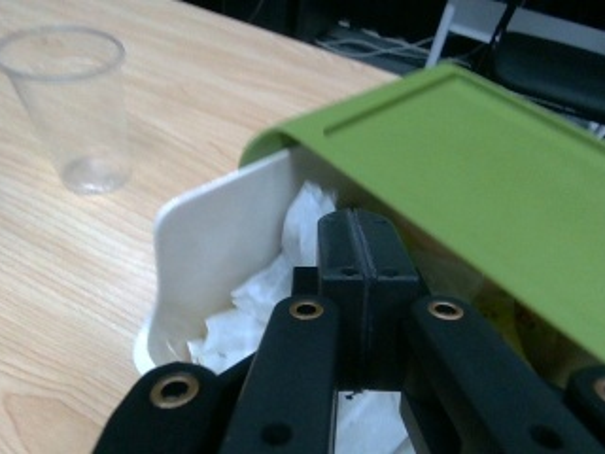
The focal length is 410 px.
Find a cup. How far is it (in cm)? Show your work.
Position in the image: (61, 61)
Edges: (55, 26), (66, 186)
Span in pixels = sqrt((66 - 55)**2 + (186 - 26)**2) = 160 px
True span ~ 10.4 cm
Distance = focal length * true span / span in pixels = 410 * 10.4 / 160 = 26.6 cm
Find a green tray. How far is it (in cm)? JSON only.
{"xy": [570, 220], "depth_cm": 14.9}
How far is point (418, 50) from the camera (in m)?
2.076
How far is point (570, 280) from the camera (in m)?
0.126
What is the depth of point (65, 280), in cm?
24.2
